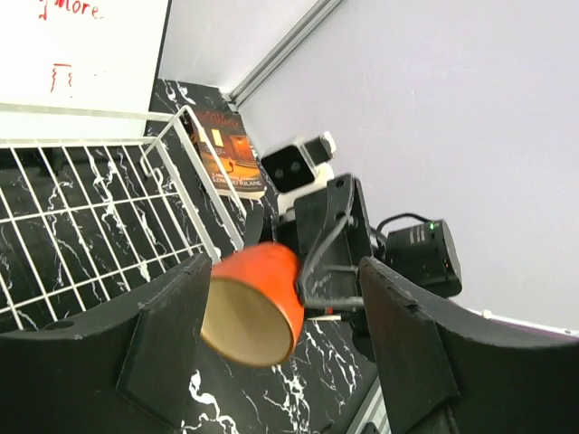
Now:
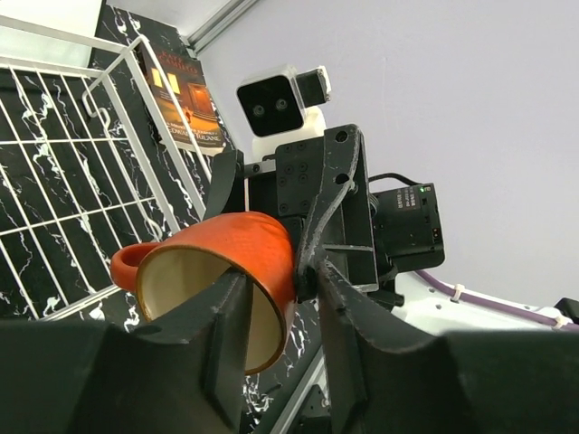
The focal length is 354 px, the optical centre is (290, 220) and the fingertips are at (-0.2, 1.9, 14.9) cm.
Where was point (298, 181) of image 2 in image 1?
[313, 223]
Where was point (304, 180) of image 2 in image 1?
[317, 222]
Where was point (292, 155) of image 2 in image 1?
[307, 204]
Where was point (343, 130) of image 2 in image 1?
[340, 179]
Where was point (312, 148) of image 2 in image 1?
[321, 197]
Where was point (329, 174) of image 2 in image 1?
[331, 214]
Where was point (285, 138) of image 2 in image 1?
[302, 192]
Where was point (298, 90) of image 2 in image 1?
[308, 154]
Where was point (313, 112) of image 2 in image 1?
[322, 167]
